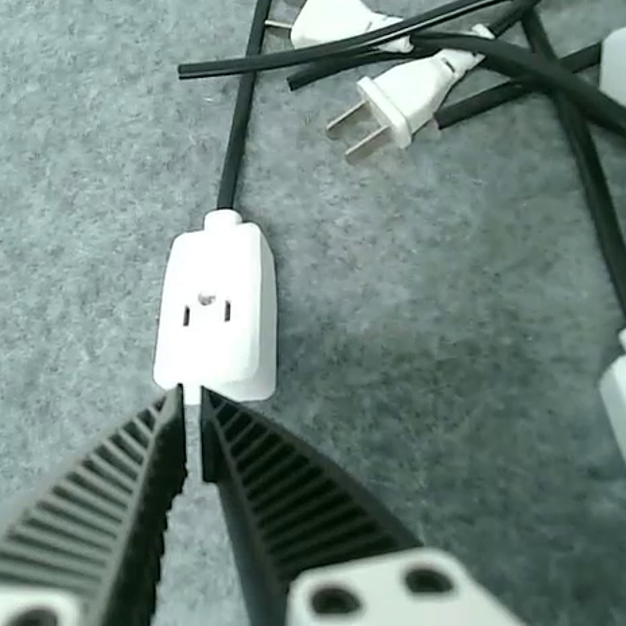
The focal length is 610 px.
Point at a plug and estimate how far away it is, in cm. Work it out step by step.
Location: (217, 315)
Edge pixels: (161, 306), (274, 308)
Span in pixels = √((274 - 161)² + (308 - 306)²) = 113 px
Real span ≈ 3.2 cm
Depth = focal length × real span / span in pixels = 610 × 3.2 / 113 = 17.3 cm
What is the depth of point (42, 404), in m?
0.198
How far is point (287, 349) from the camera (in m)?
0.177
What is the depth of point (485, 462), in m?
0.152
